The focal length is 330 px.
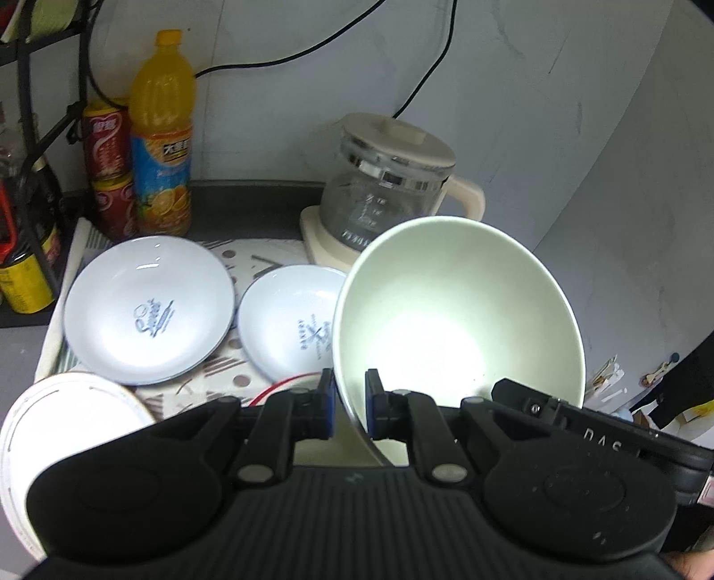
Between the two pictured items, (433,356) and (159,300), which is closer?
(433,356)

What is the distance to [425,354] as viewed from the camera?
20.5cm

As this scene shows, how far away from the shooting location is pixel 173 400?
281mm

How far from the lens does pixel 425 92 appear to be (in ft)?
1.47

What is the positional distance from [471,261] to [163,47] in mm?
368

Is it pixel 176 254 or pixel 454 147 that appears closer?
pixel 176 254

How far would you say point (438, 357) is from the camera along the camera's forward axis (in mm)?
206

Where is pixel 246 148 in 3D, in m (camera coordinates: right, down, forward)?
(-0.155, -0.222, 0.439)

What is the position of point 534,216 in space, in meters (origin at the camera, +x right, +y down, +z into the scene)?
(0.519, -0.234, 0.825)

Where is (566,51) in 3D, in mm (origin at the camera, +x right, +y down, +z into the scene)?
(423, -487, 411)

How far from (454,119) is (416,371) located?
1.624ft

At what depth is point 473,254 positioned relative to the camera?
0.19 m

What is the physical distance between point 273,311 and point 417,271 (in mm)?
224

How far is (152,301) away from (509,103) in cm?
67.0

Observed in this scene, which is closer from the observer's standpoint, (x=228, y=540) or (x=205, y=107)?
(x=228, y=540)

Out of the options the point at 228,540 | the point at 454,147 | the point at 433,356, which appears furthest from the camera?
the point at 454,147

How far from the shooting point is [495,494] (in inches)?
2.01

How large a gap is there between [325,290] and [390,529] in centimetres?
37.1

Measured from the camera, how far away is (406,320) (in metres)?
0.21

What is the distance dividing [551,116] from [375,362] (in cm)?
70.3

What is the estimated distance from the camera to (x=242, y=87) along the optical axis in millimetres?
361

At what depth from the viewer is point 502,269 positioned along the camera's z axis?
191 millimetres

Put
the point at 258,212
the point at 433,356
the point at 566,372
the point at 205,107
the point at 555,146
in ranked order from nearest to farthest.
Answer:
the point at 566,372
the point at 433,356
the point at 205,107
the point at 258,212
the point at 555,146
